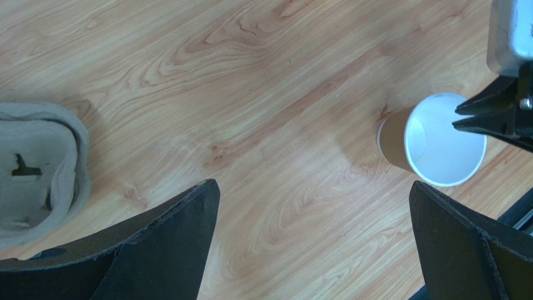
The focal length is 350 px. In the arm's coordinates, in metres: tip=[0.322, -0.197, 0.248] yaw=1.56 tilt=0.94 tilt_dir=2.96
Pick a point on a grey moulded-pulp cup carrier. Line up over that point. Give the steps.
Grey moulded-pulp cup carrier: at (14, 167)
Spot straight below the gripper: (265, 173)
Offset right in the picture ≈ -0.213 m
Offset up in the picture ≈ 0.006 m
Picture right, in the arm's axes = (cos(yaw), sin(yaw)) = (cos(1.56), sin(1.56)) = (0.011, 1.000)
Picture up, in the arm's axes = (-sin(yaw), cos(yaw)) = (-1.000, 0.011)
Move = offset right * picture right + offset up * picture up = -0.213 * (0.011, 1.000) + 0.006 * (-1.000, 0.011) = (-0.008, -0.213) m
Goal = tip + move = (0.322, -0.197) + (-0.008, -0.213) = (0.314, -0.410) m
Distance to move = sqrt((-0.008)^2 + (-0.213)^2) = 0.213 m
Lined up before the move (within 0.02 m)? 0.213 >= 0.02, so no
